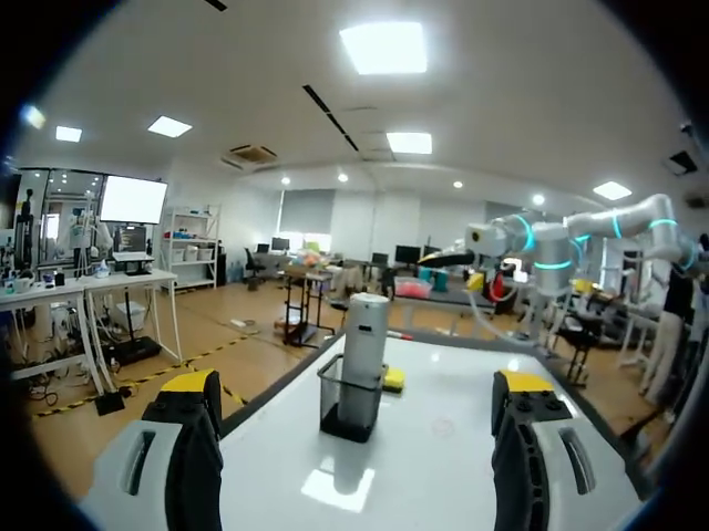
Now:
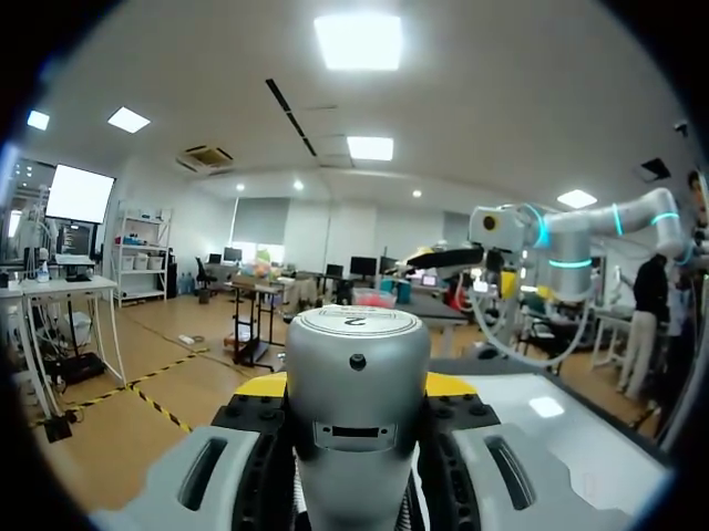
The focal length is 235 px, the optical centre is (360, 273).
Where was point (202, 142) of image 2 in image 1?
[245, 142]
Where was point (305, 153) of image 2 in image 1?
[347, 148]
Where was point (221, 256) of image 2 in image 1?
[268, 245]
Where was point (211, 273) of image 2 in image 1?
[259, 262]
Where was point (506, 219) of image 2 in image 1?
[488, 234]
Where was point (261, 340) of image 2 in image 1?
[310, 323]
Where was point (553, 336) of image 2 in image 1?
[580, 330]
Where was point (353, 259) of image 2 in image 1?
[398, 248]
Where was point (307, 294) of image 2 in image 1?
[353, 282]
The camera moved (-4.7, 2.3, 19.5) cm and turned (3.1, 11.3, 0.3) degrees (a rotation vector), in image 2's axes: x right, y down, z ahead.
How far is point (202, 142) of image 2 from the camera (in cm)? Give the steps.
Same point in image 1: (245, 142)
Lens distortion: too large to triangulate
Depth ≈ 247.9 cm
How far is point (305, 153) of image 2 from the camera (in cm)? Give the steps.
Same point in image 1: (347, 148)
Lens distortion: too large to triangulate
Depth ≈ 318.4 cm
